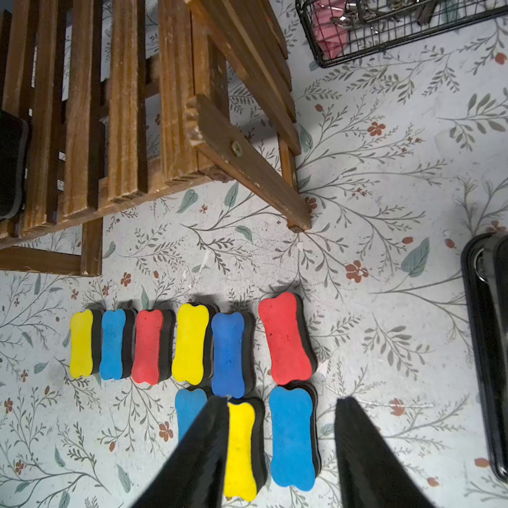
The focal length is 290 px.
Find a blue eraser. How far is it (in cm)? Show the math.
Location: (292, 404)
Edge pixels: (272, 437), (316, 436)
Size in pixels = sqrt((316 - 272)^2 + (437 - 436)^2) = 44 px
Real size ≈ 3.8 cm
Depth = focal length * real size / size in pixels = 290 * 3.8 / 44 = 25.0 cm
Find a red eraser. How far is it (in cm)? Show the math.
Location: (281, 311)
Edge pixels: (267, 342), (307, 334)
Size in pixels = sqrt((307 - 267)^2 + (342 - 334)^2) = 41 px
Real size ≈ 3.6 cm
Depth = focal length * real size / size in pixels = 290 * 3.6 / 41 = 25.5 cm
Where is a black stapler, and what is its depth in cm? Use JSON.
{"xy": [506, 263], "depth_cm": 16.7}
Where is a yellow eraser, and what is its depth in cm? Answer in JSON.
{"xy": [193, 339], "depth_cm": 28.7}
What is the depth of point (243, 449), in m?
0.248
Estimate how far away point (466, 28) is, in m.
0.259
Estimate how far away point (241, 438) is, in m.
0.251
